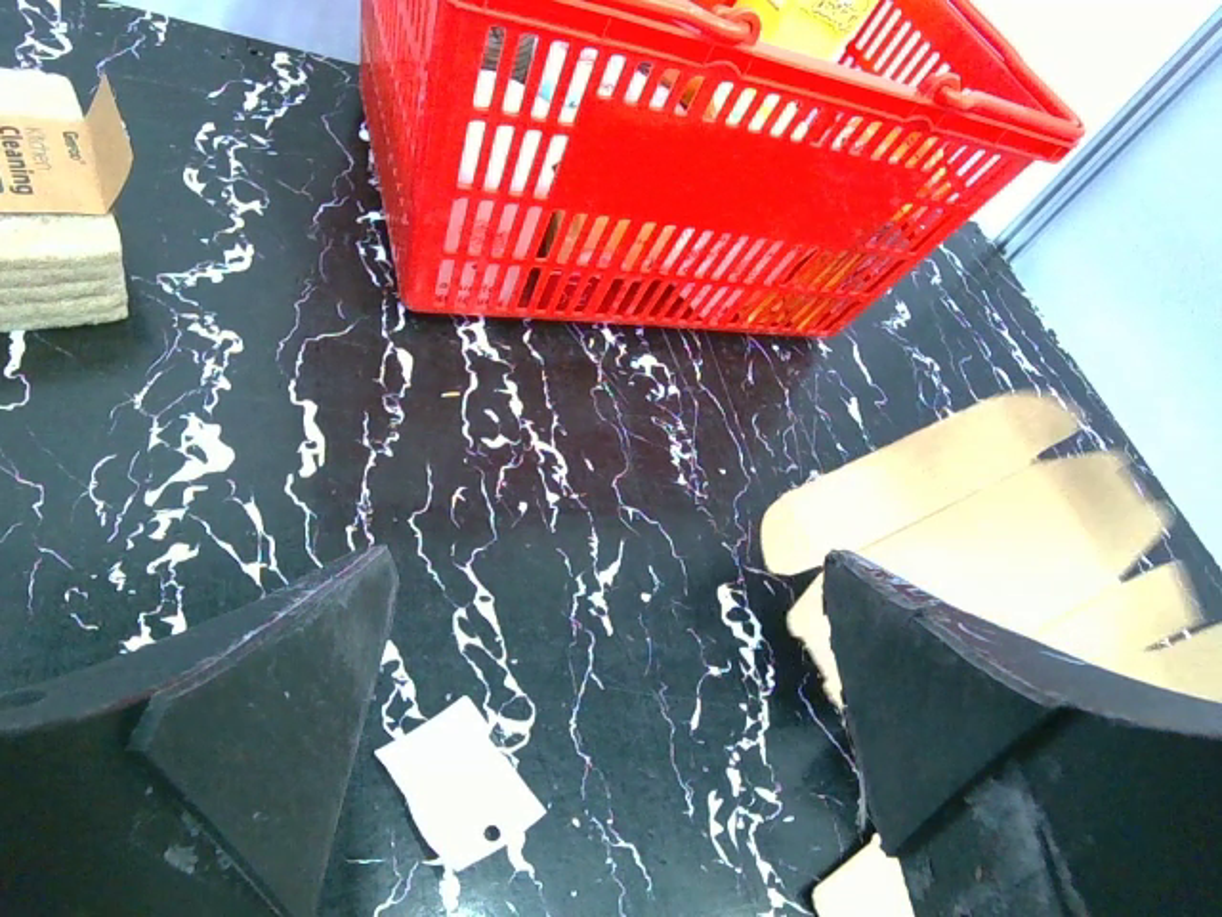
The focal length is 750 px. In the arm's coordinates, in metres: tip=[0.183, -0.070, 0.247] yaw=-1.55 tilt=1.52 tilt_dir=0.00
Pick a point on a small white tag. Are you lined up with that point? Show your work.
Small white tag: pixel (468, 801)
Where the gripper would land if lowered vertically: (410, 814)
Offset right in the picture ≈ 0.025 m
Offset up in the picture ≈ 0.007 m
Picture right, in the arm's axes = (cos(yaw), sin(yaw)) = (cos(-1.55), sin(-1.55)) = (0.021, -1.000)
Picture up, in the arm's axes = (-sin(yaw), cos(yaw)) = (1.000, 0.021)
Move = offset right × picture right + offset up × picture up = 0.025 × (0.021, -1.000) + 0.007 × (1.000, 0.021) = (0.008, -0.025) m
Target = tip + move = (0.183, -0.070) + (0.008, -0.025) = (0.191, -0.095) m
Distance to move = √(0.008² + (-0.025)²) = 0.026 m
Lined up (within 0.02 m)? 0.026 ≥ 0.02, so no
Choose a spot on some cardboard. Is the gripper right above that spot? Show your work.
Cardboard: pixel (62, 167)
Where the gripper would land if lowered vertically: (410, 814)
Offset right in the picture ≈ -0.241 m
Offset up in the picture ≈ 0.288 m
Picture right, in the arm's axes = (cos(yaw), sin(yaw)) = (cos(-1.55), sin(-1.55)) = (0.021, -1.000)
Picture up, in the arm's axes = (-sin(yaw), cos(yaw)) = (1.000, 0.021)
Move = offset right × picture right + offset up × picture up = -0.241 × (0.021, -1.000) + 0.288 × (1.000, 0.021) = (0.283, 0.247) m
Target = tip + move = (0.183, -0.070) + (0.283, 0.247) = (0.466, 0.177) m
Distance to move = √(0.283² + 0.247²) = 0.376 m
Lined up (within 0.02 m)? 0.376 ≥ 0.02, so no
